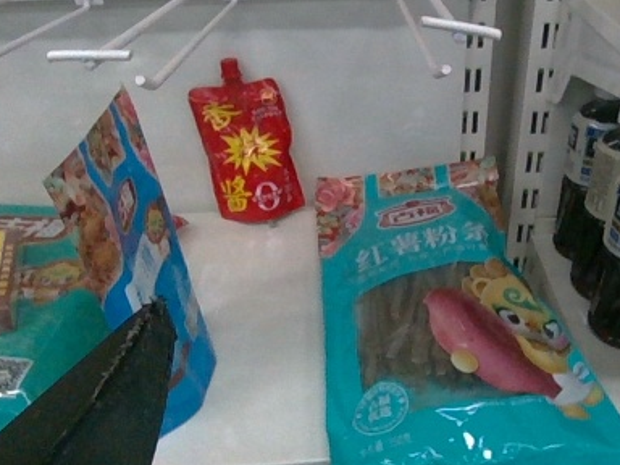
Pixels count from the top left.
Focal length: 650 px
### Which way is the teal snack bag near (x=462, y=385) from the gripper, left or right?
right

### If we only count the gripper's forward direction, how far is the teal snack bag near (x=462, y=385) from the fingertips? (Unit: cm)
24.4

### Should the gripper go up or down in the onboard camera view so it's aimed squarely at the teal snack bag near (x=462, y=385)?
down

